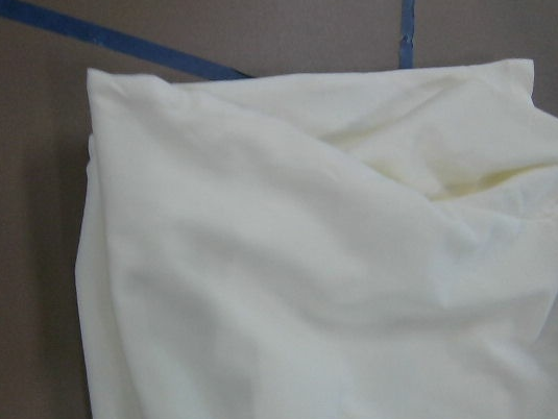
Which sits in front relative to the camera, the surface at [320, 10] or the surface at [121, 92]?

the surface at [121, 92]

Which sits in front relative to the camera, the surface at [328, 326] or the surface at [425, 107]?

the surface at [328, 326]

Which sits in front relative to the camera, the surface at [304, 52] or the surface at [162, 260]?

the surface at [162, 260]

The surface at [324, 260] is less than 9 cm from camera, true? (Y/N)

N

